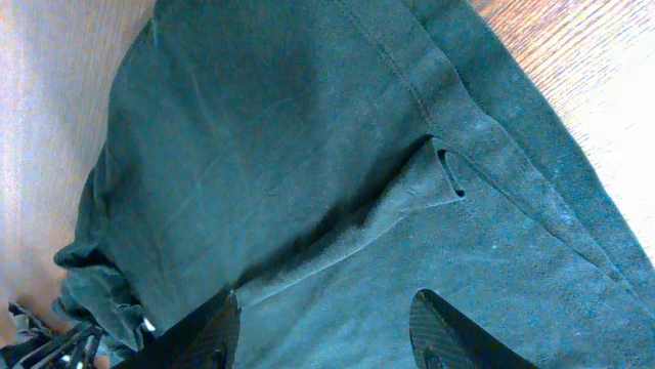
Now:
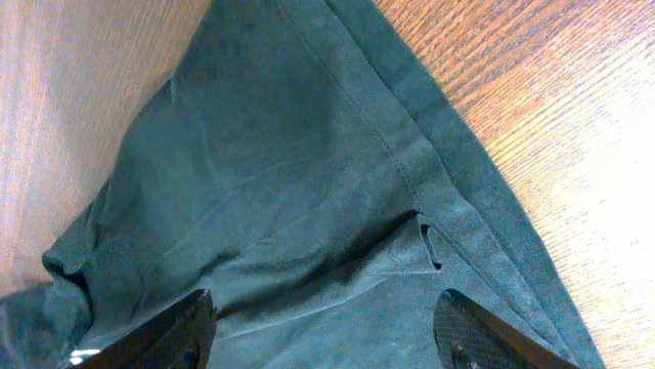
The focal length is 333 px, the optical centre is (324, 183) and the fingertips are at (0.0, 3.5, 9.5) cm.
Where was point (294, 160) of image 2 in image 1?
[293, 96]
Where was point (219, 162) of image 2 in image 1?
[213, 109]
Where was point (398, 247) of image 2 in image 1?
[414, 177]
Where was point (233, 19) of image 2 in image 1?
out of view
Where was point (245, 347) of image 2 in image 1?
[268, 314]
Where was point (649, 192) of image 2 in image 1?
out of view
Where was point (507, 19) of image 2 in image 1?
out of view
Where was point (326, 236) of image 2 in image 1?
[336, 179]
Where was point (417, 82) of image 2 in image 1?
out of view
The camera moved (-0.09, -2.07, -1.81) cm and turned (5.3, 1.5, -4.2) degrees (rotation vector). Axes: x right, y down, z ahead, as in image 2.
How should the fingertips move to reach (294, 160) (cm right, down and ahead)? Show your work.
Same point in image 1: (293, 96)
Lens distortion: small
Corrected for the turn = (293, 96) rotated by (-5.3, -1.5, 4.2) degrees = (290, 126)
Disparity in y = 126 - 160 = -34 px
Pixels from centre = 126 - 183 = -57 px
Depth = (focal length · move down - pixels from centre · move ahead) / disparity = (333 · (-2.07) - (-57) · (-1.81)) / (-34) = (-689.31 - 103.17) / (-34) = -792.48 / (-34) = 23.3 cm
Right of the camera = (x - centre x) · depth / focal length = (294 - 324) · 23.3 / 333 = -2.1 cm
Down from the camera = (y - centre y) · depth / focal length = (160 - 183) · 23.3 / 333 = -1.6 cm
Offset = (right, down, depth) - fingertips = (-2.1, -1.6, 23.3) - (0.0, 3.5, 9.5) = (-2.1, -5.1, 13.8) cm
Would the fingertips close on that exact spot? no
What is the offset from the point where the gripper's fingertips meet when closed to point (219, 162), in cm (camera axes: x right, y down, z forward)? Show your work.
Same point in image 1: (213, 109)
Lens distortion: small
Corrected for the turn = (213, 109) rotated by (-5.3, -1.5, 4.2) degrees = (210, 132)
Disparity in y = 132 - 162 = -30 px
Pixels from centre = 132 - 183 = -51 px
Depth = (focal length · move down - pixels from centre · move ahead) / disparity = (333 · (-2.07) - (-51) · (-1.81)) / (-30) = (-689.31 - 92.31) / (-30) = -781.62 / (-30) = 26.1 cm
Right of the camera = (x - centre x) · depth / focal length = (219 - 324) · 26.1 / 333 = -8.2 cm
Down from the camera = (y - centre y) · depth / focal length = (162 - 183) · 26.1 / 333 = -1.6 cm
Offset = (right, down, depth) - fingertips = (-8.2, -1.6, 26.1) - (0.0, 3.5, 9.5) = (-8.2, -5.1, 16.6) cm
Would the fingertips close on that exact spot? no
